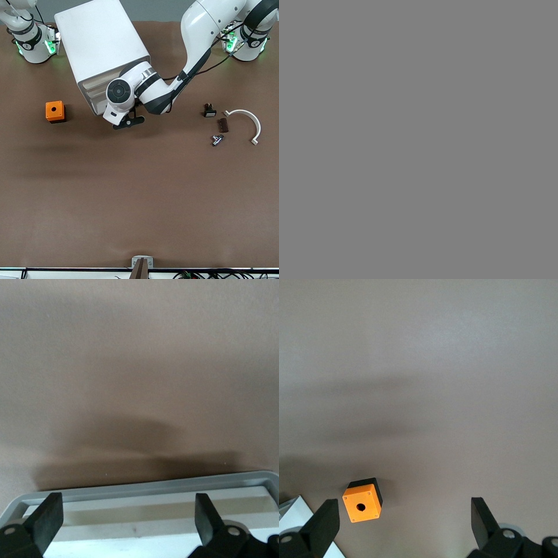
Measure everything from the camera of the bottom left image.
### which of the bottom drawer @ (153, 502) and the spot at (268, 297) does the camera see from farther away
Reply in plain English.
The bottom drawer @ (153, 502).

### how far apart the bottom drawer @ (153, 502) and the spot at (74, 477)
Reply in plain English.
Best guess: 9.3cm.

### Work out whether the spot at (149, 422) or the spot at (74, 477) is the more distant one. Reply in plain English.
The more distant is the spot at (74, 477).

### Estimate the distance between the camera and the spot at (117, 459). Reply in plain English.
The depth is 23.4cm.

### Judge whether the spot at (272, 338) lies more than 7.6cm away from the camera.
yes

